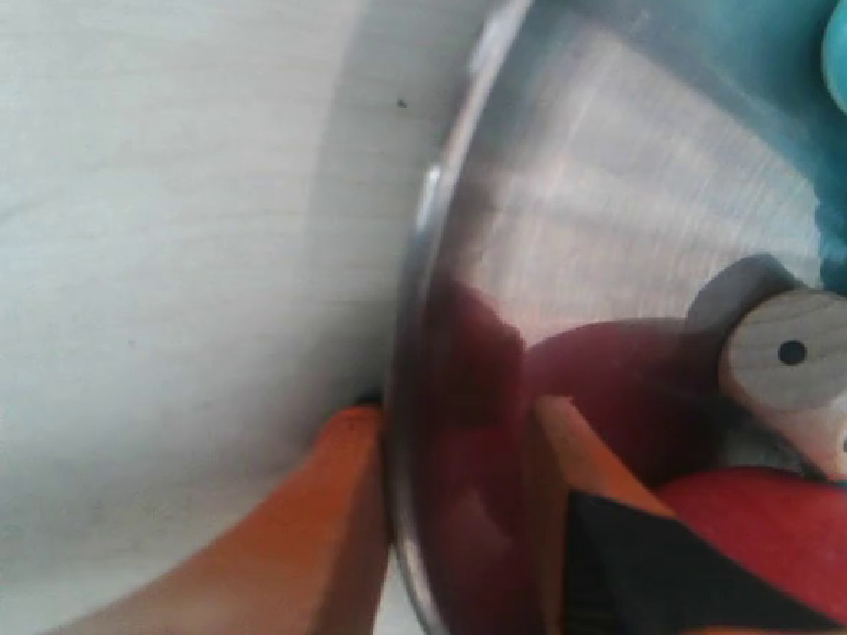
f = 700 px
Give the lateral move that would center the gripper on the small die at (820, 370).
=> Right 0.063 meters
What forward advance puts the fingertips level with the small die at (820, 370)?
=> 0.011 meters
